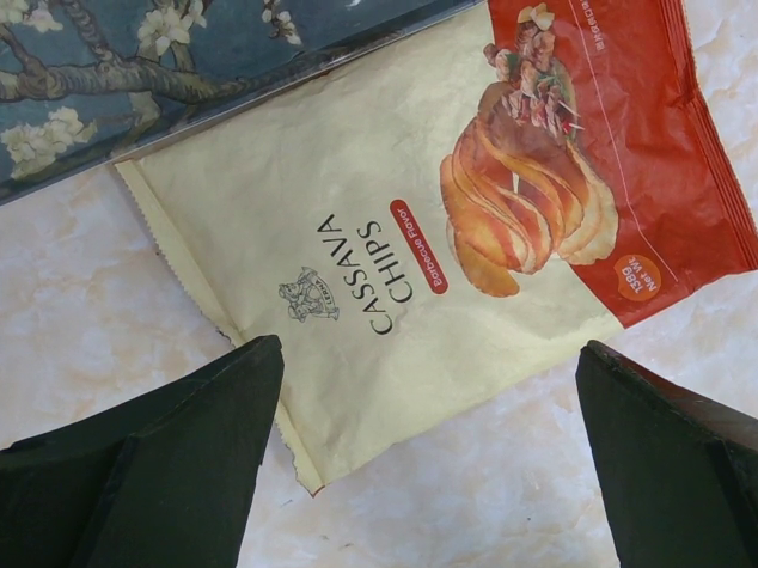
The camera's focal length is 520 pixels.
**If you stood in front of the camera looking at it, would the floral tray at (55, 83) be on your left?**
no

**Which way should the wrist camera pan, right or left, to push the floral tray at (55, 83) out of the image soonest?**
right

